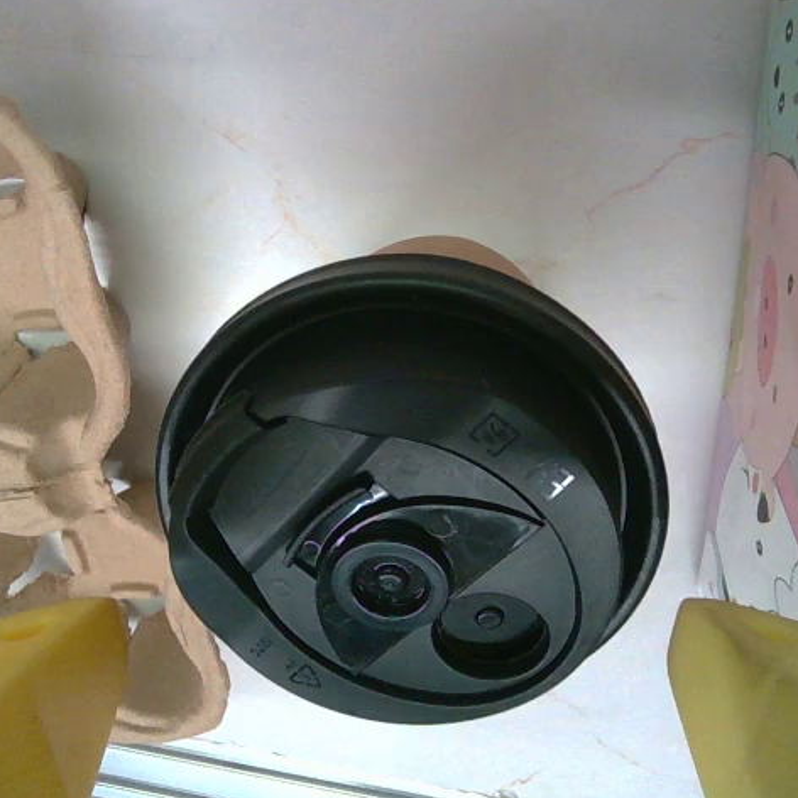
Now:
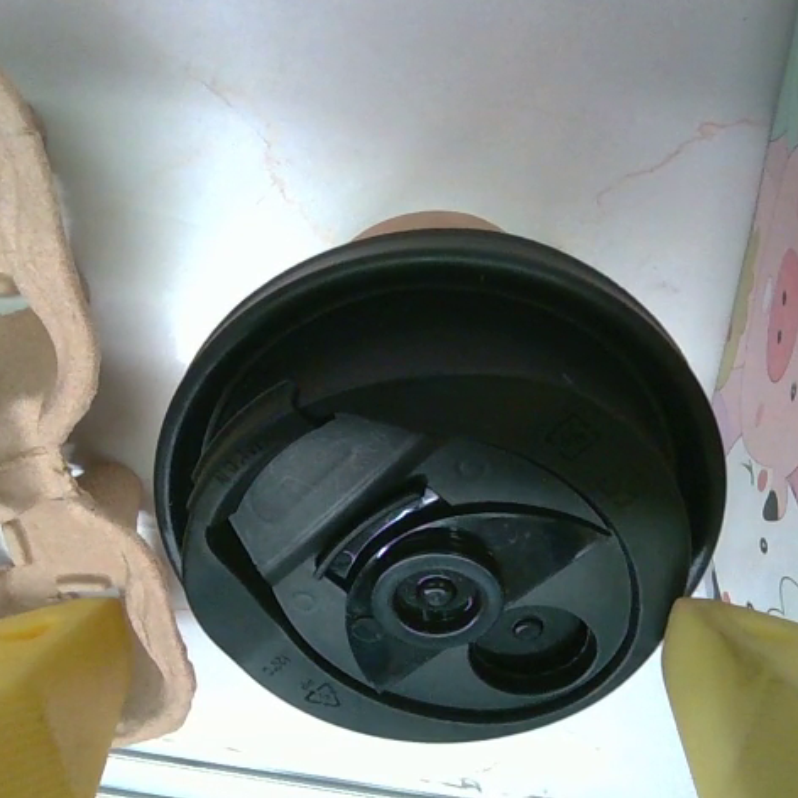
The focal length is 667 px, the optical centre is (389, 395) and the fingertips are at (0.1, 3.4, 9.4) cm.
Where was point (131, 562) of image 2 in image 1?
[165, 567]
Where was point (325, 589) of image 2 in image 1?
[296, 576]
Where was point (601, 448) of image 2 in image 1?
[521, 445]
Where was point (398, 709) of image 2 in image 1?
[373, 690]
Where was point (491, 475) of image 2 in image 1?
[429, 471]
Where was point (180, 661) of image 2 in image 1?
[213, 661]
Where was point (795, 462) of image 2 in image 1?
[779, 462]
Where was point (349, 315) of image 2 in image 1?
[304, 333]
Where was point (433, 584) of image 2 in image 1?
[387, 571]
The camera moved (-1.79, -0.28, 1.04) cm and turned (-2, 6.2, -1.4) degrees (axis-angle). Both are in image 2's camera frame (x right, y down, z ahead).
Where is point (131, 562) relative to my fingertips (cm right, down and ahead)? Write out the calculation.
In image 1: (165, 567)
Lens distortion: small
Without the rotation = (165, 567) rotated by (2, -6.2, 1.4) degrees = (80, 543)
Disparity in x = 80 − 131 = -51 px
Pixels from centre = 80 − 389 = -309 px
Depth = (focal length × move right − pixels from centre × move ahead) ÷ disparity = (667 × (-1.79) − (-309) × 1.04) ÷ (-51) = (-1193.93 − (-321.36)) ÷ (-51) = -872.57 ÷ (-51) = 17.1 cm
Right of the camera = (x − centre x) × depth ÷ focal length = (131 − 389) × 17.1 ÷ 667 = -6.6 cm
Down from the camera = (y − centre y) × depth ÷ focal length = (562 − 395) × 17.1 ÷ 667 = 4.3 cm
From the fingertips = (right, down, depth) − fingertips = (-6.6, 4.3, 17.1) − (0.1, 3.4, 9.4) = (-6.7, 0.9, 7.7) cm
Is that point where the fingertips would close? no
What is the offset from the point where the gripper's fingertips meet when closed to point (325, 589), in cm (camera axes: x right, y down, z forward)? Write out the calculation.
In image 1: (296, 576)
Lens distortion: small
Without the rotation = (296, 576) rotated by (2, -6.2, 1.4) degrees = (218, 552)
Disparity in x = 218 − 325 = -107 px
Pixels from centre = 218 − 389 = -171 px
Depth = (focal length × move right − pixels from centre × move ahead) ÷ disparity = (667 × (-1.79) − (-171) × 1.04) ÷ (-107) = (-1193.93 − (-177.84)) ÷ (-107) = -1016.09 ÷ (-107) = 9.5 cm
Right of the camera = (x − centre x) × depth ÷ focal length = (325 − 389) × 9.5 ÷ 667 = -0.9 cm
Down from the camera = (y − centre y) × depth ÷ focal length = (589 − 395) × 9.5 ÷ 667 = 2.8 cm
From the fingertips = (right, down, depth) − fingertips = (-0.9, 2.8, 9.5) − (0.1, 3.4, 9.4) = (-1.0, -0.6, 0.1) cm
Is that point where the fingertips would close? yes
